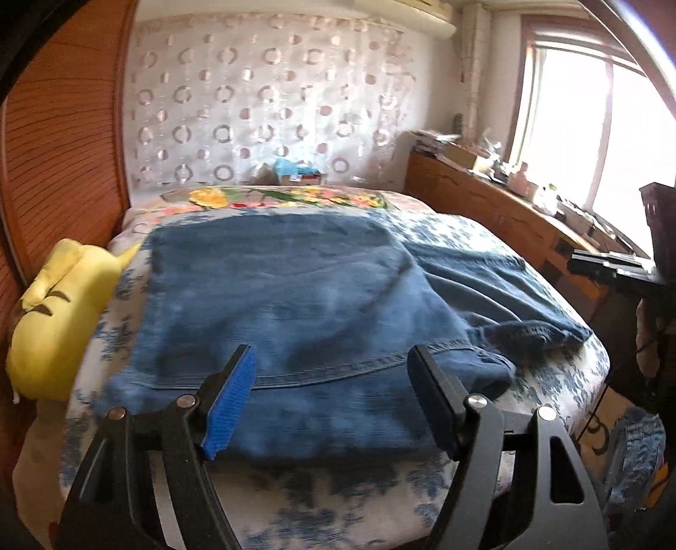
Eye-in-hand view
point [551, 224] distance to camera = 97 cm
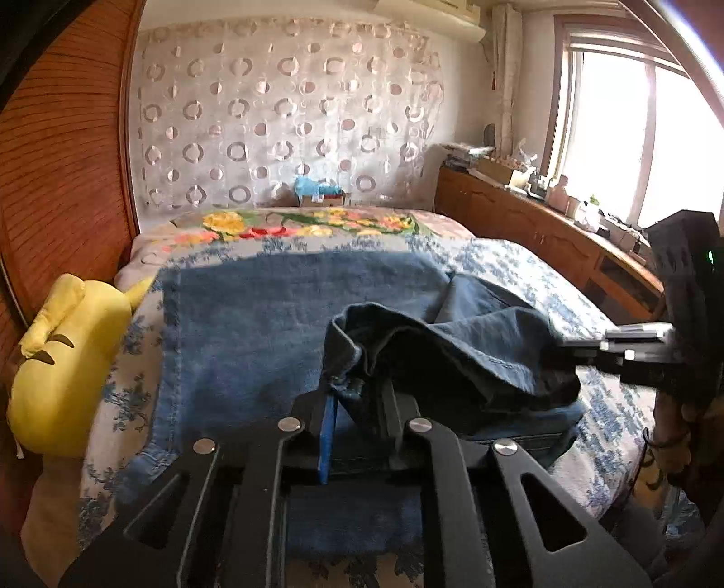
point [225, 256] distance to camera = 35 cm
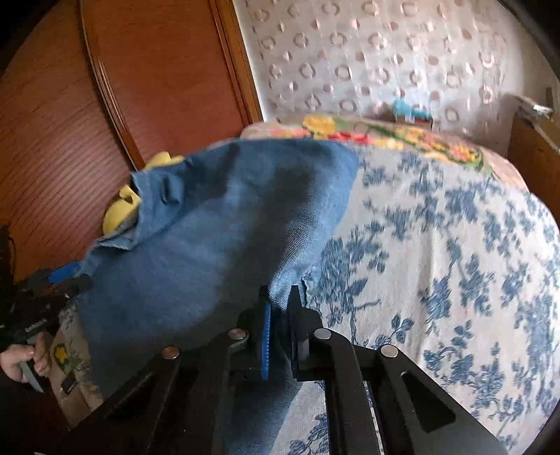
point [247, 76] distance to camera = 158 cm
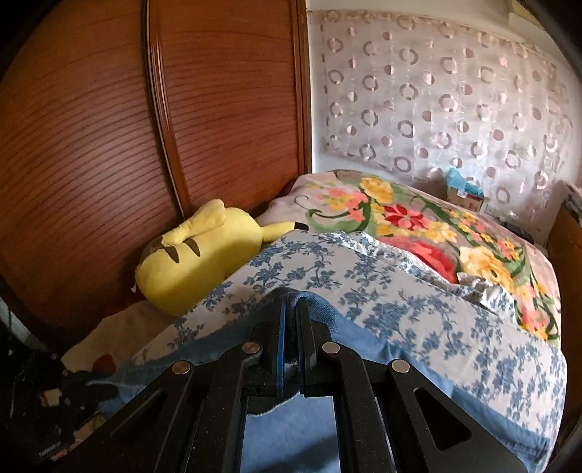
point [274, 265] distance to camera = 33 cm
